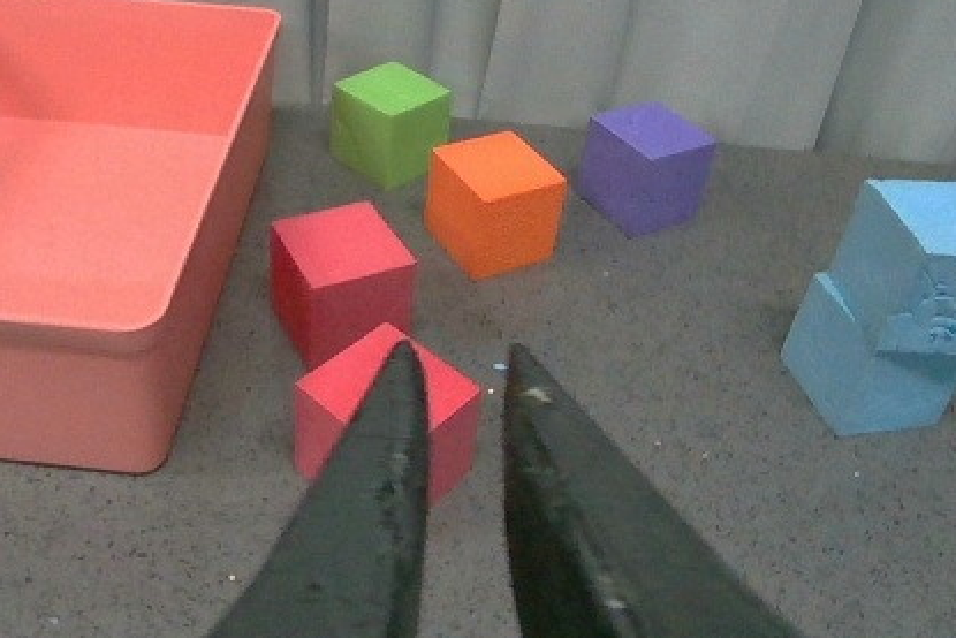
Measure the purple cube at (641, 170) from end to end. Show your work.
Real size ≈ 9.2 cm
Edges: (624, 230), (662, 104)
Size in pixels = √((662 − 624)² + (230 − 104)²) = 132 px
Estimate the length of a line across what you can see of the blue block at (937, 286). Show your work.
Real size ≈ 8.2 cm
Edges: (933, 354), (944, 182)
Size in pixels = √((944 − 933)² + (354 − 182)²) = 172 px
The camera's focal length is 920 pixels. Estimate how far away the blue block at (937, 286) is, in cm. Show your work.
Depth = focal length × real size / size in pixels = 920 × 8.2 / 172 = 43.9 cm
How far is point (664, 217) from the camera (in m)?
0.61
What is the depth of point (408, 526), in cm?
7.1
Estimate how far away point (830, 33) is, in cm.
66.2
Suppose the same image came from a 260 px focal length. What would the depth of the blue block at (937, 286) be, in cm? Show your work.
Depth = focal length × real size / size in pixels = 260 × 8.2 / 172 = 12.4 cm
